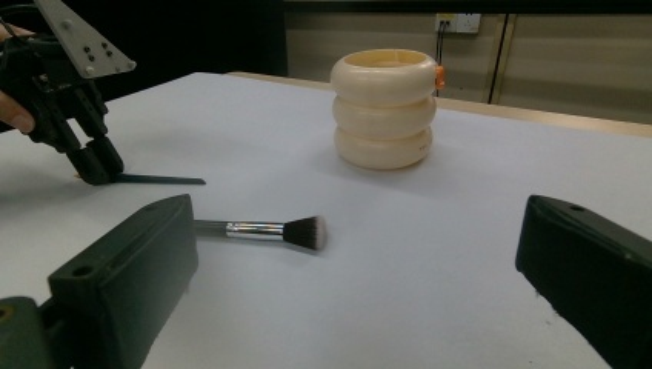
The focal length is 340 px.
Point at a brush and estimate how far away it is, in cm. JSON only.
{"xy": [302, 232], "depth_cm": 24.3}
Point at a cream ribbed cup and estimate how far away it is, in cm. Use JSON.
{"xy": [382, 79], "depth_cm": 28.1}
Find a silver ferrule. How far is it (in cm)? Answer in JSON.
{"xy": [240, 229], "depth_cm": 25.5}
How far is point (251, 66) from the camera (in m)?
1.321
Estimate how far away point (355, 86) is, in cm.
29.5
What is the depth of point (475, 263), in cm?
22.3
